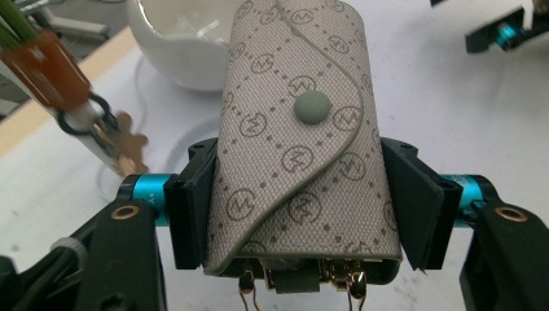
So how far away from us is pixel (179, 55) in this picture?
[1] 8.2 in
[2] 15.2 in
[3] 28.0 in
[1] 8.2 in
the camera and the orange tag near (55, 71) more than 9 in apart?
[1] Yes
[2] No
[2] No
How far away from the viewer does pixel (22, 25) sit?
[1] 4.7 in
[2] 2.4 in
[1] 4.7 in
